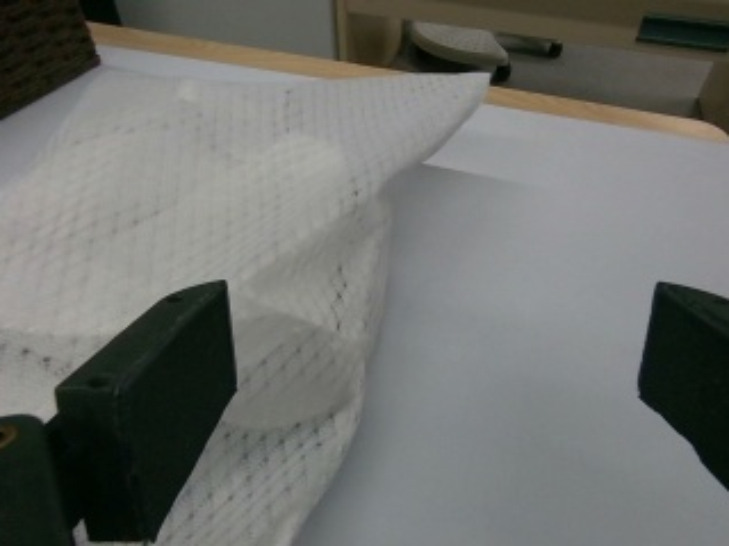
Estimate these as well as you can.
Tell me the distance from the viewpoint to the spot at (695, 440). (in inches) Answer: 3.2
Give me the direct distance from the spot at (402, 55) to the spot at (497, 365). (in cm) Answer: 182.0
